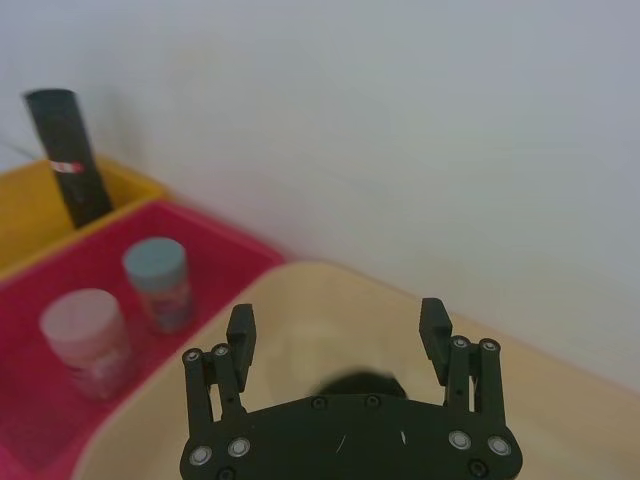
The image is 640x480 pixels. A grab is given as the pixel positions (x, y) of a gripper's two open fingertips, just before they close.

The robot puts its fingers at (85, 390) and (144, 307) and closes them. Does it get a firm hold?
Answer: Yes

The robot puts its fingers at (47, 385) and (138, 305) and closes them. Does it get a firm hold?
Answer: Yes

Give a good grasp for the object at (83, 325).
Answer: [[41, 365], [138, 315]]

